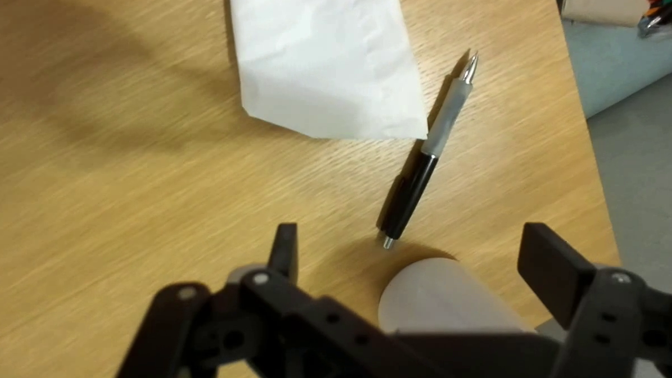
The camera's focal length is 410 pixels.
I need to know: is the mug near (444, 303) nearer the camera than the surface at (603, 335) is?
no
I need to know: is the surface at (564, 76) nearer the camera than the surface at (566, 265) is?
no
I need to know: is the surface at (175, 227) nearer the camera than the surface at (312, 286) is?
yes
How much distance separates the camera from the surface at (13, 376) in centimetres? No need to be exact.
28 cm
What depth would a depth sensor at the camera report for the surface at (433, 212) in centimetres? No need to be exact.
30 cm
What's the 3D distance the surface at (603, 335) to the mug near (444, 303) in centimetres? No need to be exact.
18 cm
